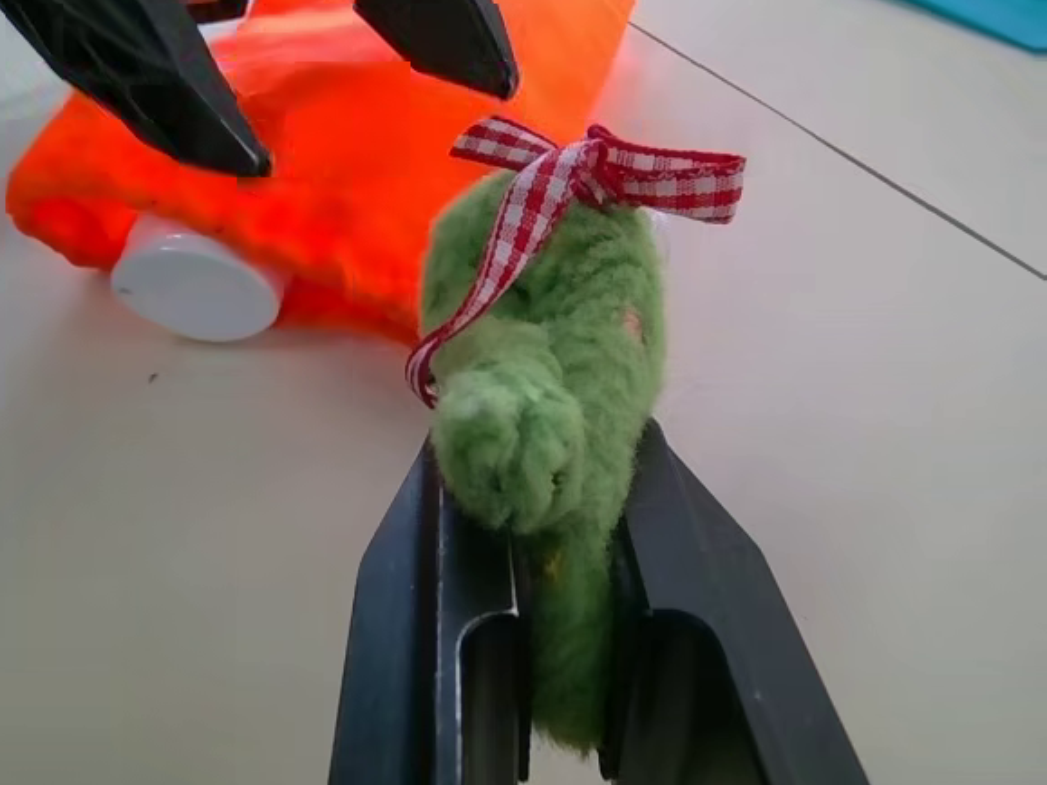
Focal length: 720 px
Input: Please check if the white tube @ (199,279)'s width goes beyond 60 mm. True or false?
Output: False.
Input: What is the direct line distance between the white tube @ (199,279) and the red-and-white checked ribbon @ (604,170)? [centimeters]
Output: Around 12.1 cm.
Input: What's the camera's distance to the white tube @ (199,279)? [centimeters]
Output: Around 17.7 cm.
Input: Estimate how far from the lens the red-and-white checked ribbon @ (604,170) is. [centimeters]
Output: Around 8.9 cm.
